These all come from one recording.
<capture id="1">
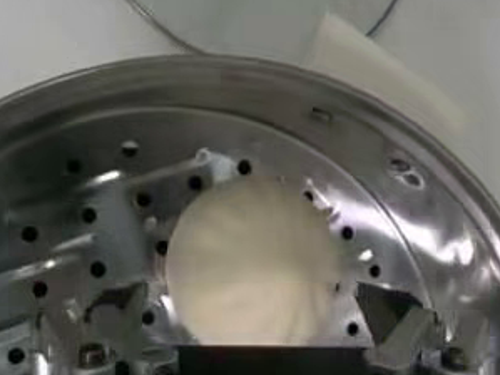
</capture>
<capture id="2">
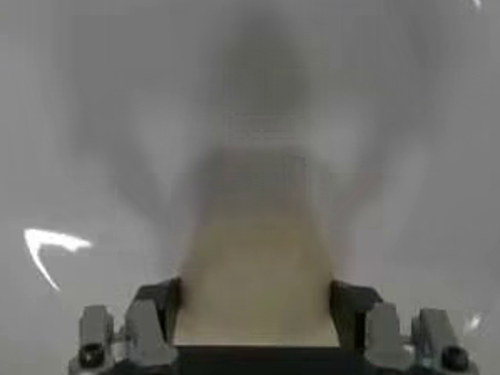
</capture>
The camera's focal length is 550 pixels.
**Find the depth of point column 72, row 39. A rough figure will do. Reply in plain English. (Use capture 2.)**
24 cm from the camera.

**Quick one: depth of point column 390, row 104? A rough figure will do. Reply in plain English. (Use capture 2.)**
The camera is 27 cm from point column 390, row 104.

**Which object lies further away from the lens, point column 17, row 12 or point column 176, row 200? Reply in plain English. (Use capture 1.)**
Point column 17, row 12 is farther.

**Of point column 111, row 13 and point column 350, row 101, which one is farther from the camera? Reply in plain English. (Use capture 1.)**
Point column 111, row 13 is further.

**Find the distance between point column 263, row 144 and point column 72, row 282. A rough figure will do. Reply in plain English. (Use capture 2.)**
Best guess: 11 cm.

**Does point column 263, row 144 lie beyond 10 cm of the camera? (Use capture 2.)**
yes

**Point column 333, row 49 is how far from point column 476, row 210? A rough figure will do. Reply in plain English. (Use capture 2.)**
My estimate is 11 cm.

